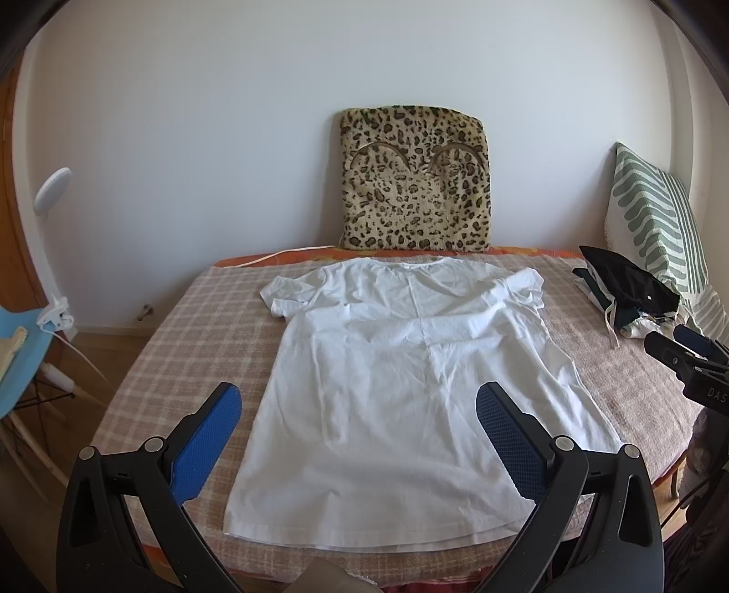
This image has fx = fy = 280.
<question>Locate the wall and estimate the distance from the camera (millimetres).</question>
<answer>[227, 136], 589 millimeters</answer>
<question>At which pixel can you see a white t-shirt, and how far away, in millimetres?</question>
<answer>[410, 388], 306 millimeters</answer>
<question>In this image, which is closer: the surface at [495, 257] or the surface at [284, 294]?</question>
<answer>the surface at [284, 294]</answer>
